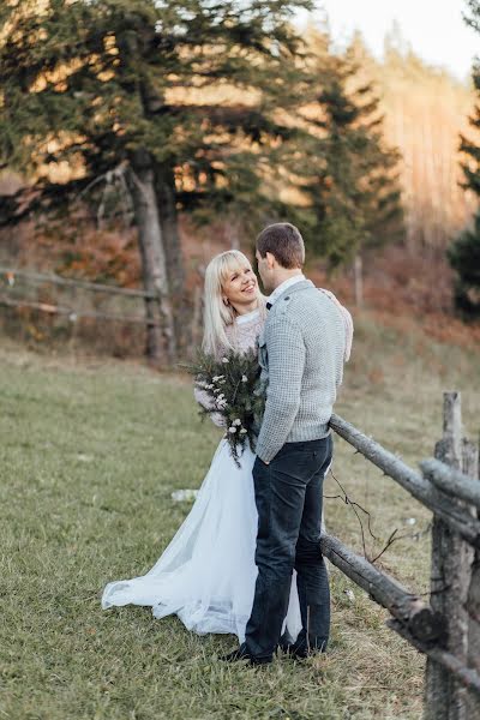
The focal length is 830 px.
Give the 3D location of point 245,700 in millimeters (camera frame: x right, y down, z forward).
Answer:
(24, 1541, 3779)

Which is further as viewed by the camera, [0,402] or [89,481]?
[0,402]

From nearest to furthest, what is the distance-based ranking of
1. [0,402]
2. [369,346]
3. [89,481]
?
[89,481]
[0,402]
[369,346]

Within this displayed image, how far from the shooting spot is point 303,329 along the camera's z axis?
375 cm

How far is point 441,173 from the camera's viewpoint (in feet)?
156

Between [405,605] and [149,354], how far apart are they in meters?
13.3

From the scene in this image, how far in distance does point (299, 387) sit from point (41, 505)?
354cm

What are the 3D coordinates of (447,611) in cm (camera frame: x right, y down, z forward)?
(79, 96, 319)

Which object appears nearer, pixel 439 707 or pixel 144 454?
pixel 439 707

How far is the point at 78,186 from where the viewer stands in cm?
1609

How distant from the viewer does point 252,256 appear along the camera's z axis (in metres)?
17.5

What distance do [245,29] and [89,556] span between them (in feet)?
37.9

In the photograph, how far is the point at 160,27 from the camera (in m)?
14.1

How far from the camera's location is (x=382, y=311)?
30.9m

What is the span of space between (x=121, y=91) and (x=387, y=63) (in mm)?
52817

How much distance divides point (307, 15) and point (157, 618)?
12.3m

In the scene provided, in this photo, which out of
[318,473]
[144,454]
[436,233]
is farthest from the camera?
[436,233]

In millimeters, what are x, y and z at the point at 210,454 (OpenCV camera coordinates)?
(-329, 1056, 9352)

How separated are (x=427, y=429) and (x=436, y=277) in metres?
25.3

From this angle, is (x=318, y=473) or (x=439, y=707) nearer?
(x=439, y=707)

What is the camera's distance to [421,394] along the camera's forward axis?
15.9 meters

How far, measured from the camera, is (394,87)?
52.1m

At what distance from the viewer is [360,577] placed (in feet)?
13.1
